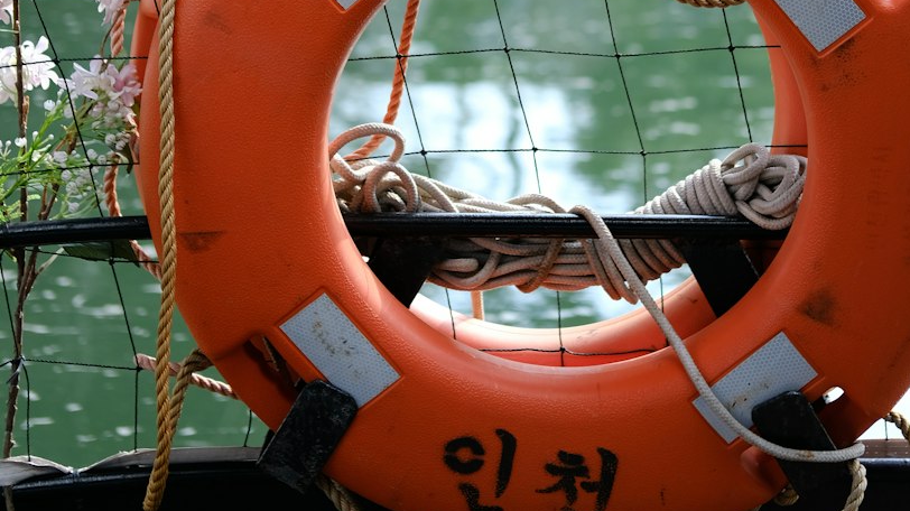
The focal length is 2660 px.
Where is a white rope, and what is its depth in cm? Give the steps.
Location: (554, 254)
Edges: (339, 201), (791, 217)
Size in the image = √((791 - 339)² + (217 - 201)²) = 452 px
True size ≈ 42.2 cm
Depth = focal length · true size / size in the image = 2660 · 42.2 / 452 = 248.3 cm
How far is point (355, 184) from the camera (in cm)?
247.4
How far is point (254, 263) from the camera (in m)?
2.349
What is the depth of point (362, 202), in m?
2.464
